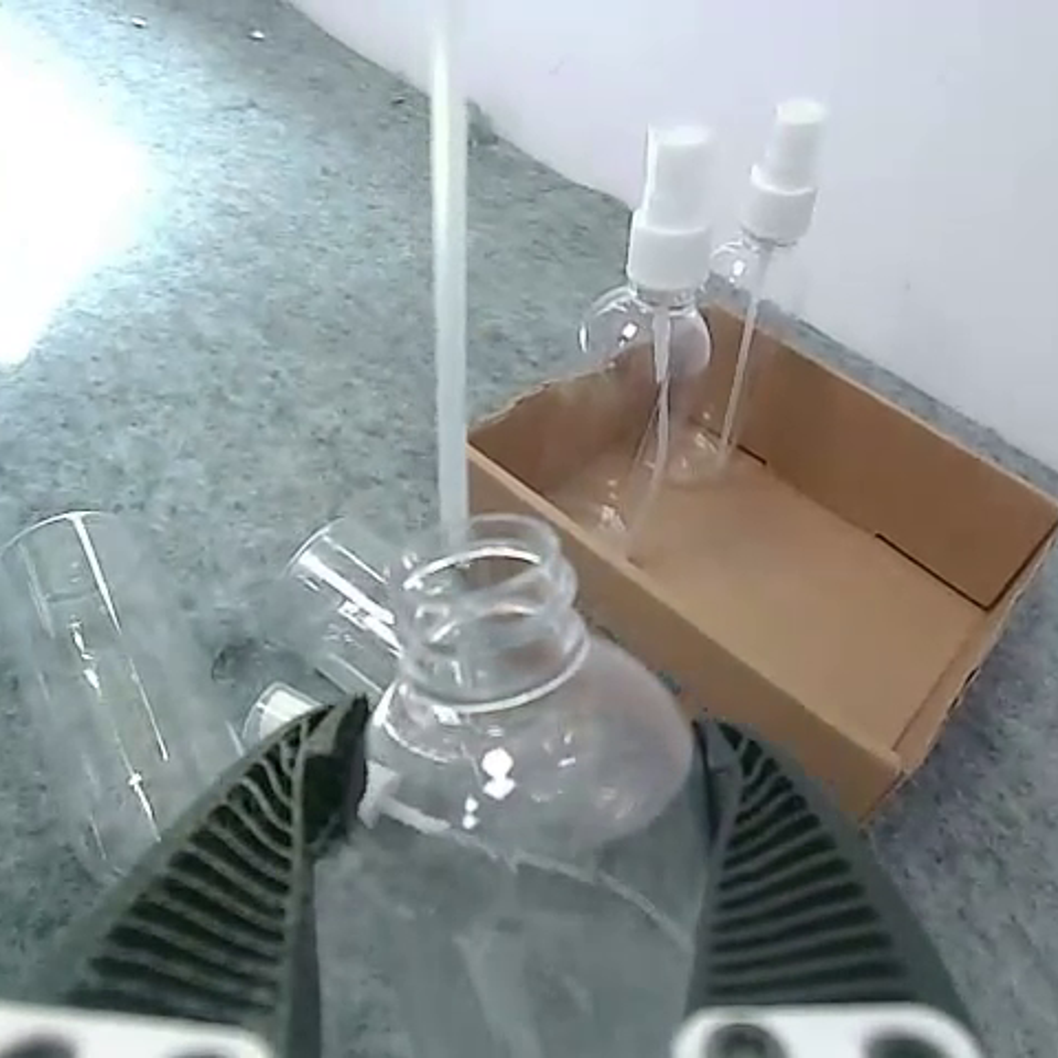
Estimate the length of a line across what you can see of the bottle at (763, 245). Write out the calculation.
Real size ~ 14.9 cm
Endpoints: (706, 478), (800, 99)
Size in pixels = sqrt((800 - 706)**2 + (478 - 99)**2) = 390 px
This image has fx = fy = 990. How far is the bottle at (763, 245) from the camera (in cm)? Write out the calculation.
Distance = focal length * real size / size in pixels = 990 * 14.9 / 390 = 37.8 cm
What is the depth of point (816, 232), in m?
0.51
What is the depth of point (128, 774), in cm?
25.9
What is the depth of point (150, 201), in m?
0.46
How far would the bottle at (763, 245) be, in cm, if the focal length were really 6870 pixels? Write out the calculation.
Distance = focal length * real size / size in pixels = 6870 * 14.9 / 390 = 262.5 cm
